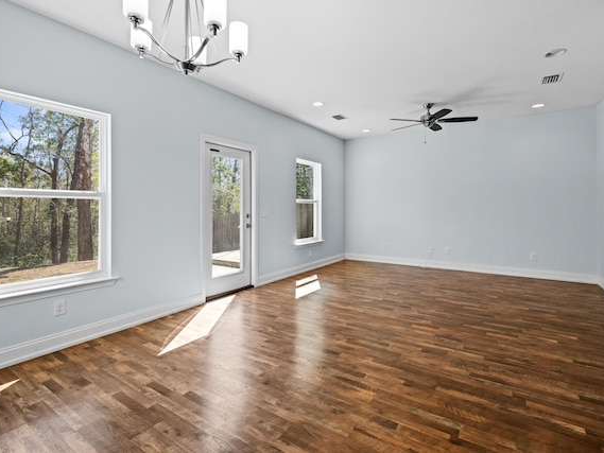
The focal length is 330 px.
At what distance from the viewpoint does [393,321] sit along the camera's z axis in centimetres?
356

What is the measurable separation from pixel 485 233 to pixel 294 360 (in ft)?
16.8

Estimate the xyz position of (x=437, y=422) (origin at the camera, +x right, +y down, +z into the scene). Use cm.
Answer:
(76, 110, 187)

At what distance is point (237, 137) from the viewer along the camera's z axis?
15.2ft

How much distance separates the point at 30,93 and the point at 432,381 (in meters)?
3.80

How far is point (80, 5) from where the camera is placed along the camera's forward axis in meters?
2.54

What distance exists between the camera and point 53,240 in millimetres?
2844

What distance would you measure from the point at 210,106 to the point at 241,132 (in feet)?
2.03

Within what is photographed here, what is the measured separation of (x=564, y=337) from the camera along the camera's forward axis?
3158 mm

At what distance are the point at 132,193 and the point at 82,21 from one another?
5.03 ft

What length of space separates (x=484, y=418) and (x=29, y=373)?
310cm

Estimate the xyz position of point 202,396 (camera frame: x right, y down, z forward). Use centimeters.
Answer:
(-65, 110, 210)

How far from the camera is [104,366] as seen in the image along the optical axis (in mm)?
2485

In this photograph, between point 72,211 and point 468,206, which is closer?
point 72,211

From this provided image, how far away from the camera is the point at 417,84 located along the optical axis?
4.30m

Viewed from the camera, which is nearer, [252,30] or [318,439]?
[318,439]

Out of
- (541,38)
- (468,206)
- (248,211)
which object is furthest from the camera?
(468,206)

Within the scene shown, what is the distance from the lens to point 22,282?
263 cm

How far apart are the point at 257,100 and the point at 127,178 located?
2.35 metres

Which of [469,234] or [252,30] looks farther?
[469,234]

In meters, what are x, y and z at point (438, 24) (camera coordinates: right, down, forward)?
(1.19, -1.76, 2.91)

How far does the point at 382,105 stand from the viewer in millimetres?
5164

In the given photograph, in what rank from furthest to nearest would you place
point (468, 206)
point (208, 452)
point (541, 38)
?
1. point (468, 206)
2. point (541, 38)
3. point (208, 452)
